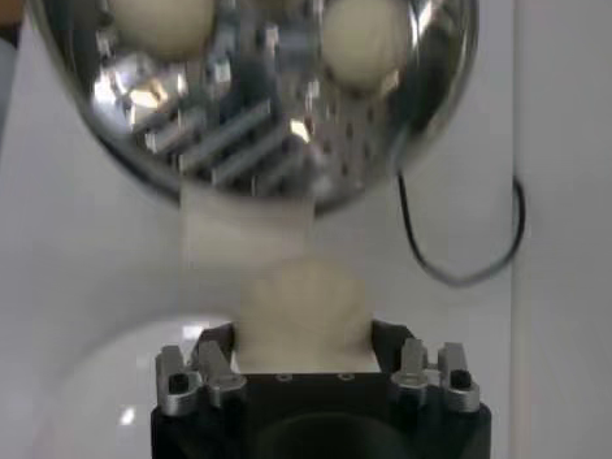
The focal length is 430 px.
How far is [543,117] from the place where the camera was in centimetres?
56.4

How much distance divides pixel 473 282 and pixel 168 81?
402mm

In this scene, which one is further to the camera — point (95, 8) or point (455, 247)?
point (455, 247)

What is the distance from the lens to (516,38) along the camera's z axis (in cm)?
58.4

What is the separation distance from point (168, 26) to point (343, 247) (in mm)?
289

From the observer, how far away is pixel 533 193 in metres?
0.547

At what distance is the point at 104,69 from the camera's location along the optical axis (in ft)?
1.032

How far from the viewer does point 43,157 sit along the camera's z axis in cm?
43.9

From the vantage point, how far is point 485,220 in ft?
1.743

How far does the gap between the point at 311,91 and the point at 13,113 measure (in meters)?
0.329

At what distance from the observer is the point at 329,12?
13.24 inches

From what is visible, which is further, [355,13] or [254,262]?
[355,13]

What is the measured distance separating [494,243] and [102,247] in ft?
1.482

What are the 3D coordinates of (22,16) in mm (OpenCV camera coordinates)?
(-773, -581, 1127)

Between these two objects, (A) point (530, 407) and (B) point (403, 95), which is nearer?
(B) point (403, 95)

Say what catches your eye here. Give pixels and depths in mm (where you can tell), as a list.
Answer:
- steamer (244, 134): 335 mm
- black cord (459, 280)

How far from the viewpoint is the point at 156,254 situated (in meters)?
0.448

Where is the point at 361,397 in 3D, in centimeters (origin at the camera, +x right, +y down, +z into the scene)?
(2.0, 6.0, 15.4)
